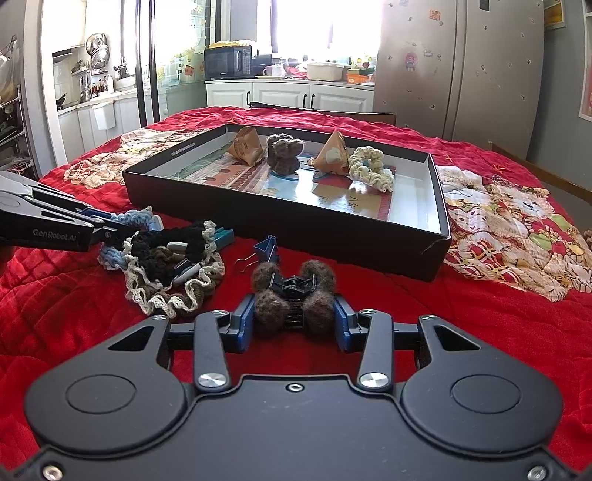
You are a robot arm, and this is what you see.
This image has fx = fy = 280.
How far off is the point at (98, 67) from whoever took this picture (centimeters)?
254.6 centimeters
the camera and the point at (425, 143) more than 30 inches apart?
no
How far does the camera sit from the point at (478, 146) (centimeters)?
114.6 centimeters
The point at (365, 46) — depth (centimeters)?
173.0 centimeters
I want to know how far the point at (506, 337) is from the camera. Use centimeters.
13.8 centimeters
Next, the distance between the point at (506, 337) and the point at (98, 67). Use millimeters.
4403 millimeters
